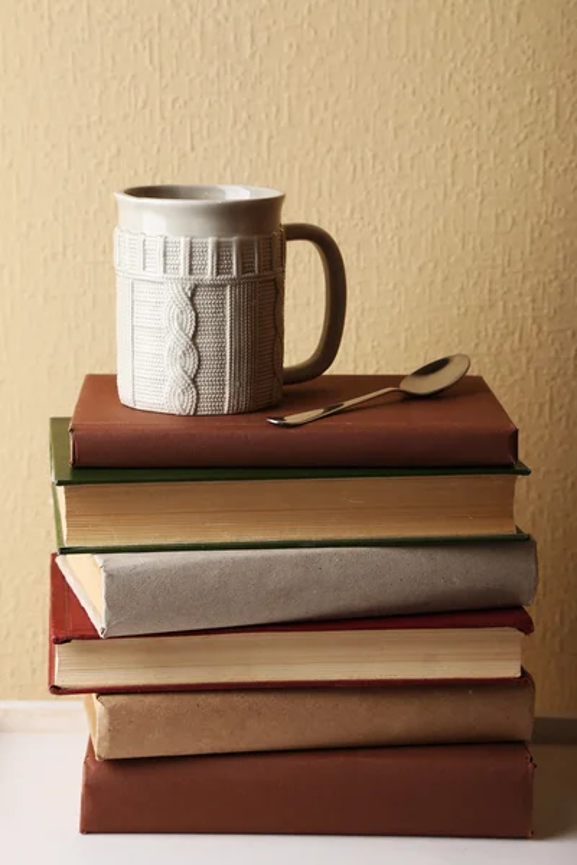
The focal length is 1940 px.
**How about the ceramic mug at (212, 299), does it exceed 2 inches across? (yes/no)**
yes

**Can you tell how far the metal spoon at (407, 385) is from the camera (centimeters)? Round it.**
About 91 centimeters.

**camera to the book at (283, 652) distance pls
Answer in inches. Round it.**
Maybe 34 inches.

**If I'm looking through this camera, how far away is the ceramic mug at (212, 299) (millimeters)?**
Around 853 millimeters.

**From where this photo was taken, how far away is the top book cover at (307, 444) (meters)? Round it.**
Somewhere near 0.84 meters.

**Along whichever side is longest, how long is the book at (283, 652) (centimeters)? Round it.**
around 21 centimeters

